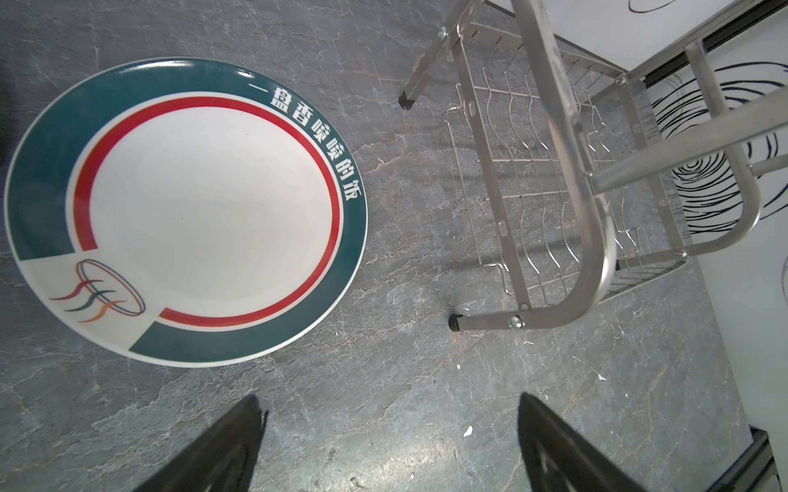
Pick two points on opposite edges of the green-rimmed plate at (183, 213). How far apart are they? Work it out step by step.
Real size ≈ 19.6 cm
Opposite edges: (181, 366), (191, 58)
Size in pixels = √((191 - 181)² + (366 - 58)²) = 308 px
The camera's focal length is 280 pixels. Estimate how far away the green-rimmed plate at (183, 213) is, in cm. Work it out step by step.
Depth = focal length · real size / size in pixels = 280 · 19.6 / 308 = 17.8 cm
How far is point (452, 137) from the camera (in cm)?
32.5
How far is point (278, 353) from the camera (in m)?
0.203
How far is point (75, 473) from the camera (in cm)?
14.9
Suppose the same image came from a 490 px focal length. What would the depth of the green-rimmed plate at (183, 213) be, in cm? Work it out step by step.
Depth = focal length · real size / size in pixels = 490 · 19.6 / 308 = 31.2 cm
